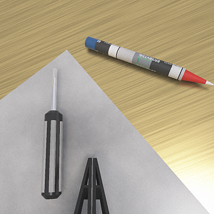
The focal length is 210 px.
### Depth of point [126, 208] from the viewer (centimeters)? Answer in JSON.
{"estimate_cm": 15.8}

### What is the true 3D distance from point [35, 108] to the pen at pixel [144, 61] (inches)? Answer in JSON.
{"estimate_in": 4.3}

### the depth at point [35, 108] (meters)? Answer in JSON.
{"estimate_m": 0.195}

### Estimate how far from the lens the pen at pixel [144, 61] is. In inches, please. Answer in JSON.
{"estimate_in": 7.2}

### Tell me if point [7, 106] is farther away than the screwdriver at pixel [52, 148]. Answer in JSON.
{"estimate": true}

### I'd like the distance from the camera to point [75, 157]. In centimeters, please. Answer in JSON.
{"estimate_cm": 17.5}

